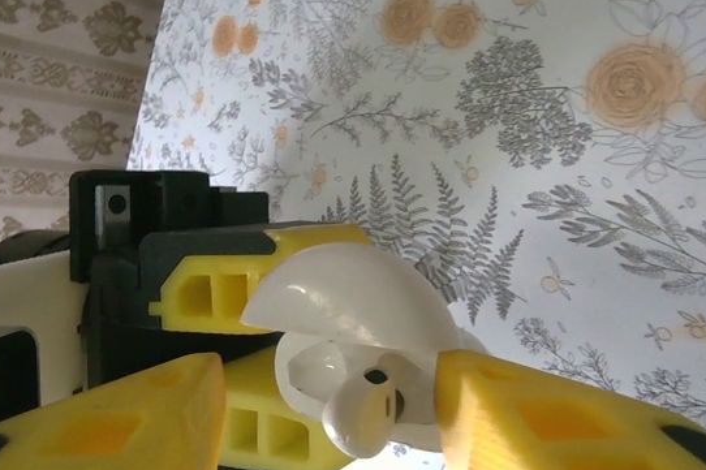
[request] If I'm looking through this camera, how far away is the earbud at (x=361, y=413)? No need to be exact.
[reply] approx. 9 cm
